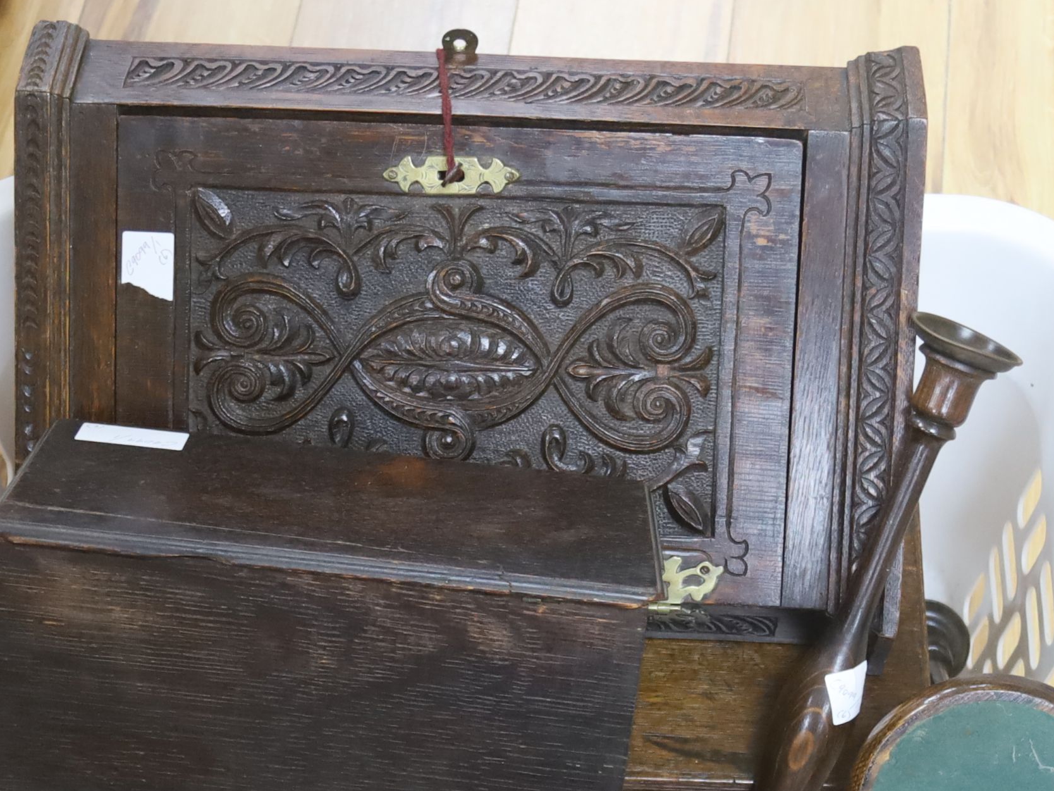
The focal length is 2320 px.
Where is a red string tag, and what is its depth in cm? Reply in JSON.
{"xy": [447, 139], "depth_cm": 104.5}
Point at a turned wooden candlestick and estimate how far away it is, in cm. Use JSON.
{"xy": [810, 729], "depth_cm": 99.8}
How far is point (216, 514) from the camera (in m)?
0.96
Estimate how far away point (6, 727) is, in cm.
98.0
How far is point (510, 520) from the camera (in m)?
0.97
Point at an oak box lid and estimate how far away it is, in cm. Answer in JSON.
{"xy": [336, 512], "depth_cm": 96.6}
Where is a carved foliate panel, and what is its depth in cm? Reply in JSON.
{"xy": [497, 314], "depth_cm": 105.1}
